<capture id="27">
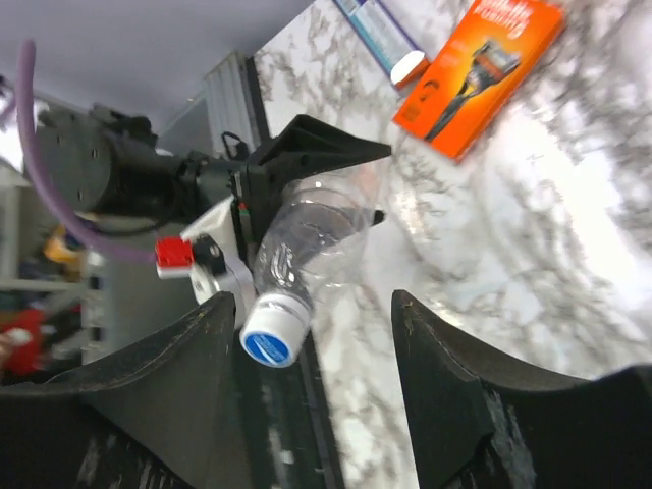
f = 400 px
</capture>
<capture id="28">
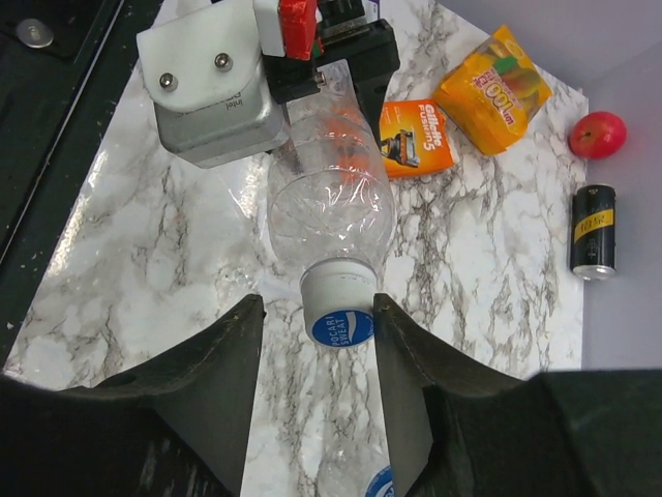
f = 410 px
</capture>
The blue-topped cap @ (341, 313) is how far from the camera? 0.148 m
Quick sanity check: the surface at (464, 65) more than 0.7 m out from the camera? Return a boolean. False
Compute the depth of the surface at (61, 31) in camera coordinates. 0.400 m
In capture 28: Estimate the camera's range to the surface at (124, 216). 0.396 m
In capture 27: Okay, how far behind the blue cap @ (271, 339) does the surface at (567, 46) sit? 0.210 m
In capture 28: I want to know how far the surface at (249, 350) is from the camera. 0.125 m
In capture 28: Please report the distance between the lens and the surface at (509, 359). 0.561 m
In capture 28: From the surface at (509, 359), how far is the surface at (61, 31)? 0.654 m
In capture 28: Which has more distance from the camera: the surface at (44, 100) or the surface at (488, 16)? The surface at (488, 16)
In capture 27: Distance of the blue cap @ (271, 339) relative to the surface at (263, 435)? 0.408 m
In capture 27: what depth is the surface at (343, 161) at 0.304 m
